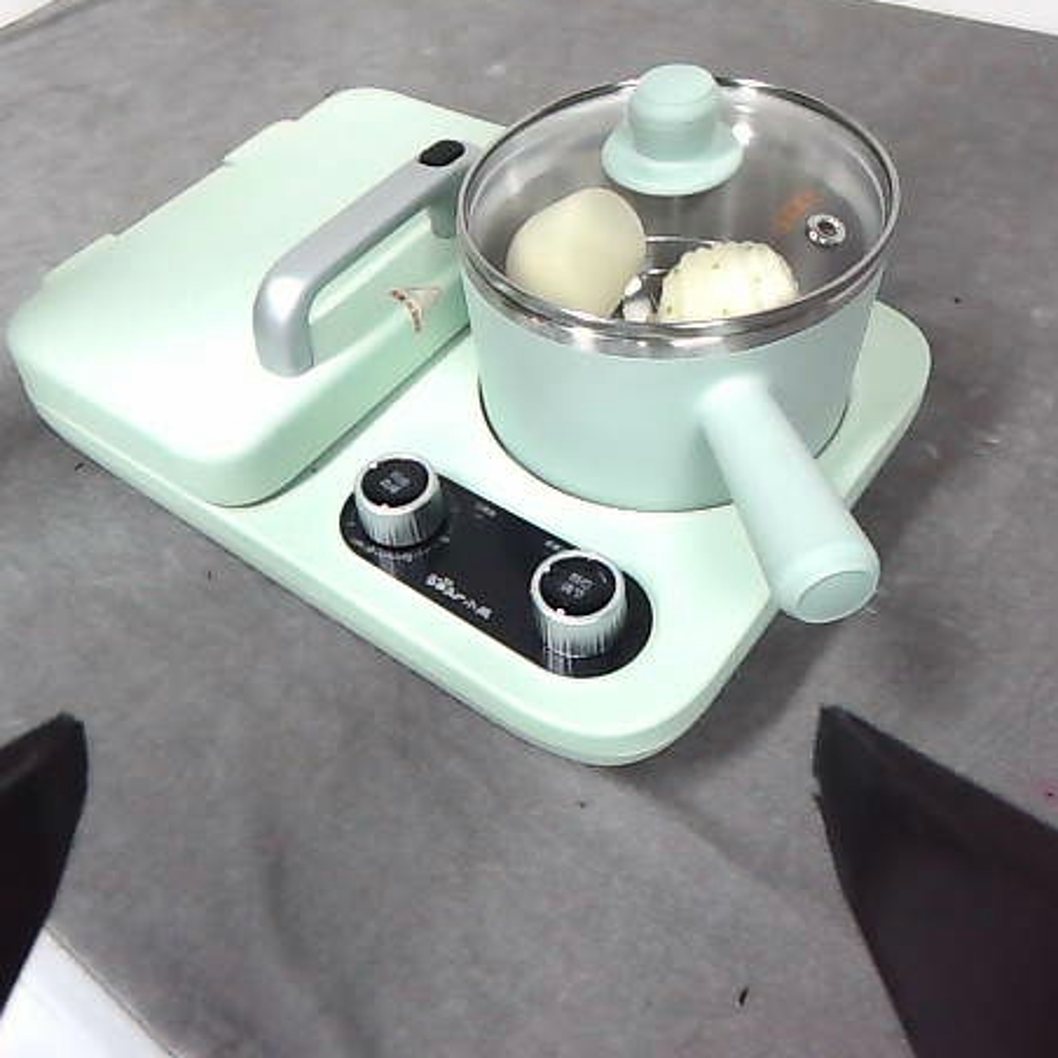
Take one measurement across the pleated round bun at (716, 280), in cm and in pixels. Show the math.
Real size ≈ 4.6 cm
Edges: (663, 285), (791, 275)
Apparent size = √((791 - 663)² + (285 - 275)²) = 128 px
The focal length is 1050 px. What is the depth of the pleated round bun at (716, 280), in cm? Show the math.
Depth = focal length × real size / apparent size = 1050 × 4.6 / 128 = 37.7 cm
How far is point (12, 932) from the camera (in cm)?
10.6
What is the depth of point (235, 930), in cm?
37.4
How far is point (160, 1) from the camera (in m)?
0.912
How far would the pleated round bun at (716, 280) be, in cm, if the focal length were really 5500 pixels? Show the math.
Depth = focal length × real size / apparent size = 5500 × 4.6 / 128 = 197.7 cm
